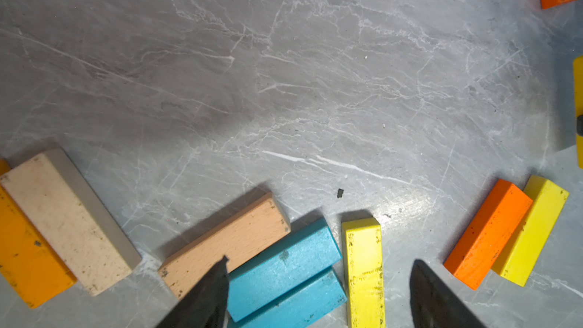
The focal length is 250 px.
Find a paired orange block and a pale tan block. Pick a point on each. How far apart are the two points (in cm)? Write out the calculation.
Paired orange block: at (507, 203), depth: about 21.2 cm
Pale tan block: at (54, 197), depth: about 15.2 cm
Gap in the image plane: about 32.5 cm
Depth gap = 21.2 - 15.2 = 6.0 cm
Total distance = sqrt(gap in the image plane^2 + depth gap^2) = sqrt(32.5^2 + 6.0^2) = 33.0 cm
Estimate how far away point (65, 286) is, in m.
0.159
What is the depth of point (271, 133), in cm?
18.5
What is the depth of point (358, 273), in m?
0.194
